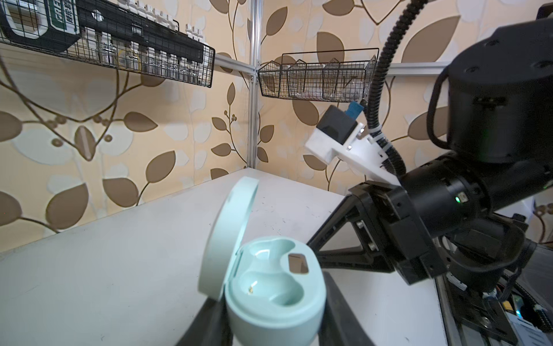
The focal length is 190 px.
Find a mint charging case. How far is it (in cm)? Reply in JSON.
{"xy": [268, 274], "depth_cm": 7.8}
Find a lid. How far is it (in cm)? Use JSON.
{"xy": [225, 242], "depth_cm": 6.7}
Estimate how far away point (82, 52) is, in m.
0.316
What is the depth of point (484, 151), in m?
0.134
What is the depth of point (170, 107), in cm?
60.0
